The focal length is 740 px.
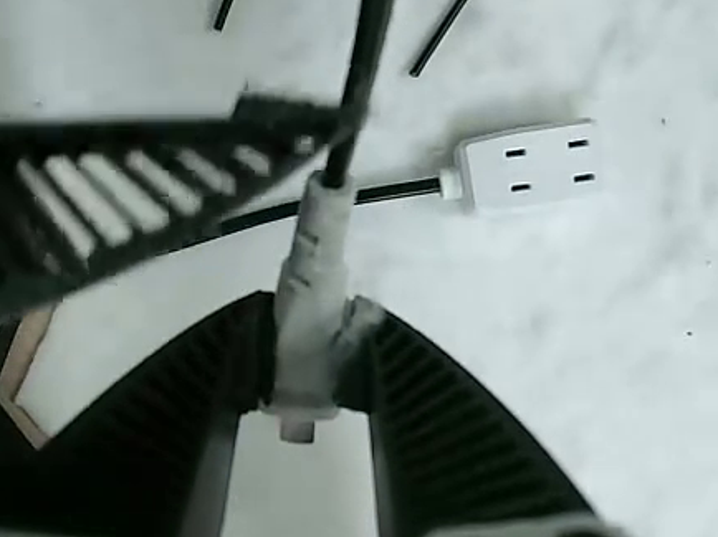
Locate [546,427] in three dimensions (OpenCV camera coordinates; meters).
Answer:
(0.068, 0.057, 0.276)

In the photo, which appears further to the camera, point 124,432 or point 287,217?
point 287,217

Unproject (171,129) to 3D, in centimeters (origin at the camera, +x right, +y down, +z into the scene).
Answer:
(-2.1, -1.5, 8.2)

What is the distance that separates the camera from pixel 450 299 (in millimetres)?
275

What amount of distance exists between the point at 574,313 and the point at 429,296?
53 mm

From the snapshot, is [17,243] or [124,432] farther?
[124,432]

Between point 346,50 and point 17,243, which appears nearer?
point 17,243

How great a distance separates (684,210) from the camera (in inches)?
10.83

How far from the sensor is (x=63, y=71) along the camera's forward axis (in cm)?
27.1

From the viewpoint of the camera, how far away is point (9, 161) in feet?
0.252

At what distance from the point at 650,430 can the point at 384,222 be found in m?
0.122

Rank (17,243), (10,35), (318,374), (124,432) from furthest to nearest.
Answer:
(10,35)
(318,374)
(124,432)
(17,243)

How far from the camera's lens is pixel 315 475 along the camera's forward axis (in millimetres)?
275

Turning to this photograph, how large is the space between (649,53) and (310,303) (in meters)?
0.206

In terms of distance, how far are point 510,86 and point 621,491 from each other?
0.152m

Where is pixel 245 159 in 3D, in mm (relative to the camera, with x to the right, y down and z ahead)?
(-13, -13, 86)

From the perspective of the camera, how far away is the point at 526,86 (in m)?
0.274

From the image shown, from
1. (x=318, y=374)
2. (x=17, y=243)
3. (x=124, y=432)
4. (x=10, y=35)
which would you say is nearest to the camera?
(x=17, y=243)

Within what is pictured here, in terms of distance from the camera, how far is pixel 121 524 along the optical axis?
0.083 meters

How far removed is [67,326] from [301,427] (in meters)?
0.166

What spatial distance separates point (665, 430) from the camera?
0.907 feet

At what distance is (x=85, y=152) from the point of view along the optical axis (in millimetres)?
80
